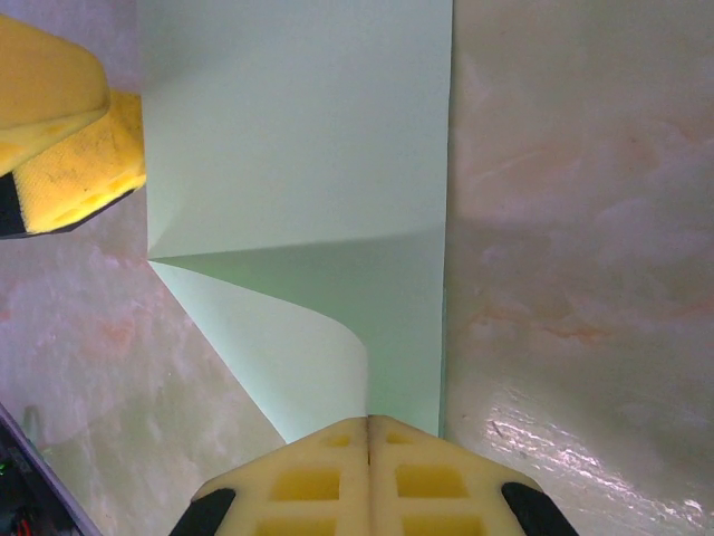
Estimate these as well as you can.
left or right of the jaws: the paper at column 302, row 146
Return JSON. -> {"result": "left"}
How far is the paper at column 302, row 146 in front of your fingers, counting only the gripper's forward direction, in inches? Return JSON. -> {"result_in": 2.7}
